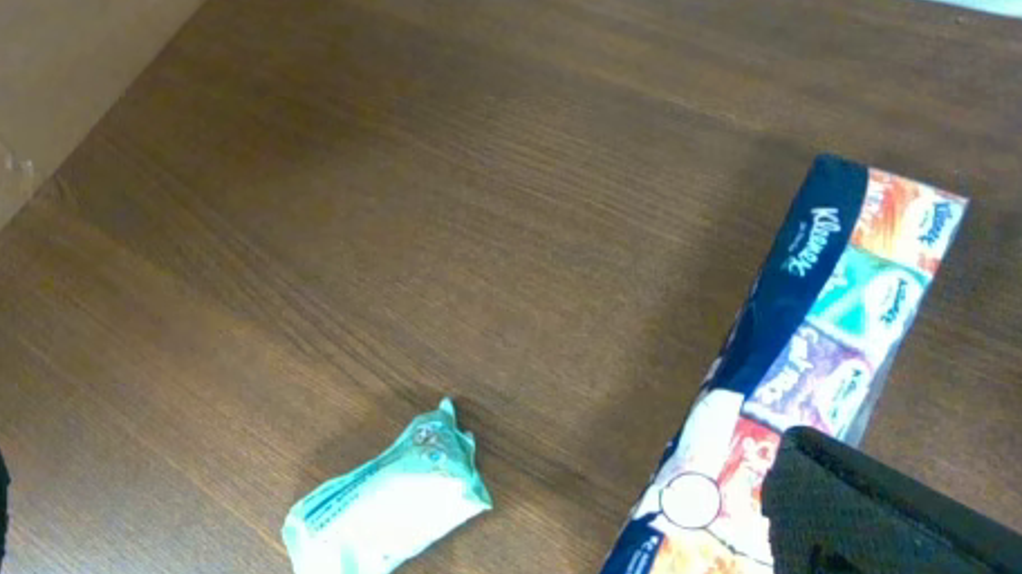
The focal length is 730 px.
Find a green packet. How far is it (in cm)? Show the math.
Position in the image: (379, 512)
Opposite edges: (297, 571), (474, 448)
Size in pixels = √((474 − 297)² + (571 − 448)²) = 216 px
Actual size ≈ 11.1 cm
Distance = focal length × actual size ÷ size in pixels = 730 × 11.1 ÷ 216 = 37.5 cm
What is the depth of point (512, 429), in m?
0.418
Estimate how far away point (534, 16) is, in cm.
57.7
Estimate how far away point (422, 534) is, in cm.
37.7
